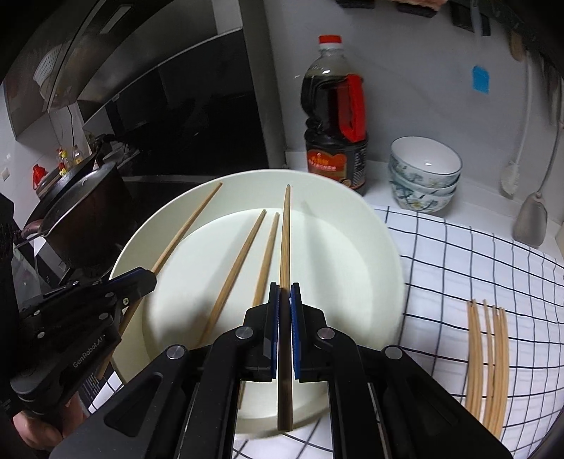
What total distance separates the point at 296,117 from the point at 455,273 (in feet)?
1.234

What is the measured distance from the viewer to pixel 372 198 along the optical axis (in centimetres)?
33.9

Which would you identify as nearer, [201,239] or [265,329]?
[265,329]

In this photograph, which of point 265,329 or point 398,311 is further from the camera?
point 398,311

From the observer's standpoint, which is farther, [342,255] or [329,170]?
[329,170]

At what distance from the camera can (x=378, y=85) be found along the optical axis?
263 mm

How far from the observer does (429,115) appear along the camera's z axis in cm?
25.5

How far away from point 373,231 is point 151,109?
523mm

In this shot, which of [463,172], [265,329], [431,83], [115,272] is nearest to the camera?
[265,329]

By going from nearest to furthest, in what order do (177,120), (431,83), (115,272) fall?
(115,272) < (431,83) < (177,120)

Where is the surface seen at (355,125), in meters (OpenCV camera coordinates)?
(0.096, -0.153, 0.247)

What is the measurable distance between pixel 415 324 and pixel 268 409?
0.544 feet

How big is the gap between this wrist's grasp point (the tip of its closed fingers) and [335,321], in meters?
0.083

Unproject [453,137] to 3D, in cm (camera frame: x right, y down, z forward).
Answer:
(29.4, -17.9, 25.6)

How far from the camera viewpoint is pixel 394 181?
0.921 feet

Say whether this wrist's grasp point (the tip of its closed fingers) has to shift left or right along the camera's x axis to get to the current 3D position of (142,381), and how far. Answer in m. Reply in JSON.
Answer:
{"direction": "left", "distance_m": 0.046}

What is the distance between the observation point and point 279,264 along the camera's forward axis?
0.237 meters

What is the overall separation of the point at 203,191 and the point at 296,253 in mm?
151

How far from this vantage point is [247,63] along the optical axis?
0.241 meters

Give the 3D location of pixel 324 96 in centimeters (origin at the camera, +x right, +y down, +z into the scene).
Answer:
(5.5, -19.0, 23.5)

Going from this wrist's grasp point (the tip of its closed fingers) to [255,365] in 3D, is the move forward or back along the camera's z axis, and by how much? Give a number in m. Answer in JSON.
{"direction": "back", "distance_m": 0.064}

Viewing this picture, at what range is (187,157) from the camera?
1.432 feet

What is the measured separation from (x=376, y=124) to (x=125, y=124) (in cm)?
64.8

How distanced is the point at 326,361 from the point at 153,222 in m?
0.262

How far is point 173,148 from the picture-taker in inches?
17.09

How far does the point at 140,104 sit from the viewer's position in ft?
1.198

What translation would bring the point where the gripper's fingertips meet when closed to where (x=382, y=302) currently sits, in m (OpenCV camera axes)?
(0.083, 0.015, 0.036)
